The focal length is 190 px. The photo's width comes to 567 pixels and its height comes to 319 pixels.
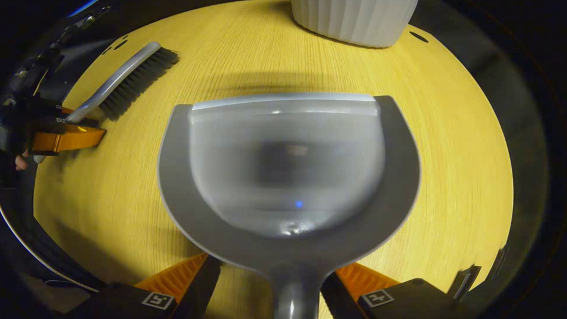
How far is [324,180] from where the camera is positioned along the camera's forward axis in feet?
0.516

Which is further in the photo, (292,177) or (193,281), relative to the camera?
(292,177)

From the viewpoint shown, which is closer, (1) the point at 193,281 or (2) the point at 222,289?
(1) the point at 193,281

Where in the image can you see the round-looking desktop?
[461, 164]

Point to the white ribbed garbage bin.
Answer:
[349, 5]

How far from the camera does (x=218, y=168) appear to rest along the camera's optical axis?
0.160m

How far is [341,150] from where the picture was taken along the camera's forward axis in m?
0.163

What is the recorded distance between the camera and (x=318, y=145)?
0.538ft

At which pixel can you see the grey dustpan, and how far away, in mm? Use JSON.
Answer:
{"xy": [289, 164], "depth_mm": 161}

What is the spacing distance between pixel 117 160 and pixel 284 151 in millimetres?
217

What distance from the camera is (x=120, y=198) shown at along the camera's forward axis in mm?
164

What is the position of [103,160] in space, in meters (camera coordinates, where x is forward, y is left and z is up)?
(0.175, 0.254, 0.006)

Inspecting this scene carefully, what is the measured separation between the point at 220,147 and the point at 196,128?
0.114ft

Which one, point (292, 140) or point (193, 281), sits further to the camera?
point (292, 140)

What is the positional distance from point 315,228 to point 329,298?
6.6 cm

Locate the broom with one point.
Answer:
[128,79]

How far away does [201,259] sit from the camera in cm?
11.3

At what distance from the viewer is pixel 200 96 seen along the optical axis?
200mm

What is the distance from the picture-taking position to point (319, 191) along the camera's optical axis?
155 millimetres

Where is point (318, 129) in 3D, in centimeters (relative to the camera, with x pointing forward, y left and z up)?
(16.6, -3.2, 3.1)

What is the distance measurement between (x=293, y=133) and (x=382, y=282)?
0.150 metres
